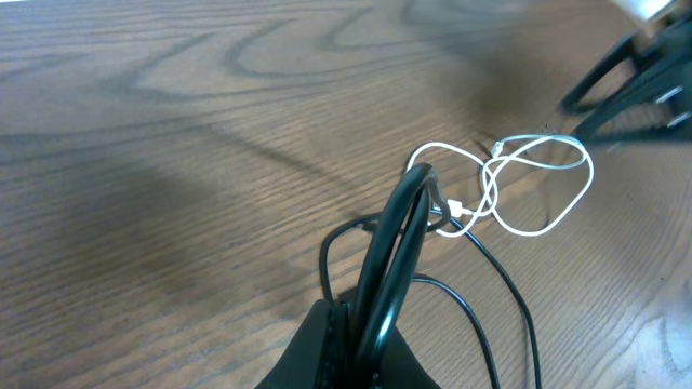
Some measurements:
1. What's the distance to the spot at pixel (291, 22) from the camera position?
About 0.369 metres
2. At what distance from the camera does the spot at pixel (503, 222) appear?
About 0.346 metres
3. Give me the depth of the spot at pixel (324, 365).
About 0.071 metres
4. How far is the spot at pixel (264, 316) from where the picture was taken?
About 0.237 metres
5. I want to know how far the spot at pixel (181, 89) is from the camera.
About 0.290 metres
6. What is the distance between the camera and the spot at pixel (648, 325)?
About 0.352 metres
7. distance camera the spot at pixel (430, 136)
About 0.364 metres
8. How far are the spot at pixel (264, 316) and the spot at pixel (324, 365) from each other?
About 0.181 metres
